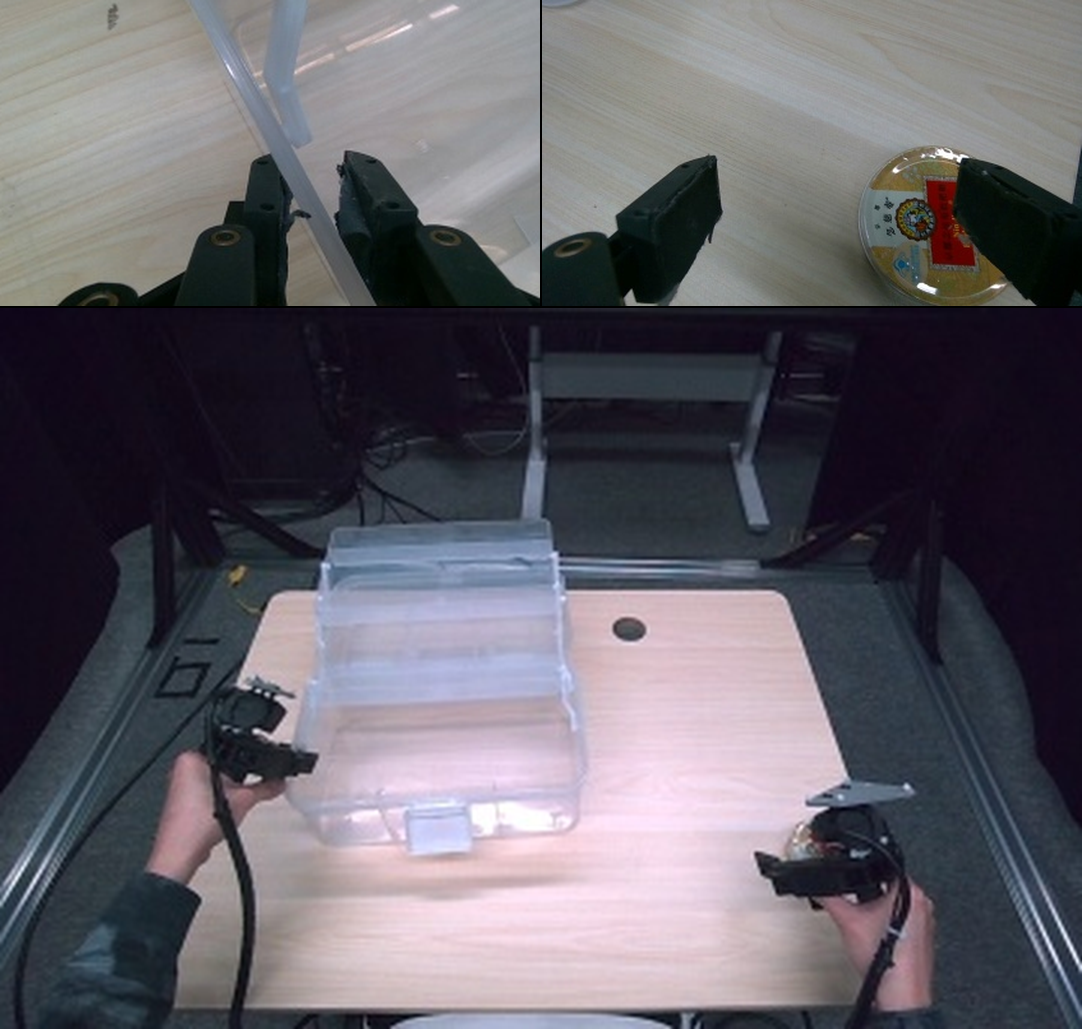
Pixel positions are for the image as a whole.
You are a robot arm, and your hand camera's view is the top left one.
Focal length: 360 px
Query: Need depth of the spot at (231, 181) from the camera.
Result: 18.1 cm
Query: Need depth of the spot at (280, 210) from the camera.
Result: 8.1 cm
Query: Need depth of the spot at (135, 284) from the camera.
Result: 17.1 cm
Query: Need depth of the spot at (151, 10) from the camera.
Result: 20.5 cm
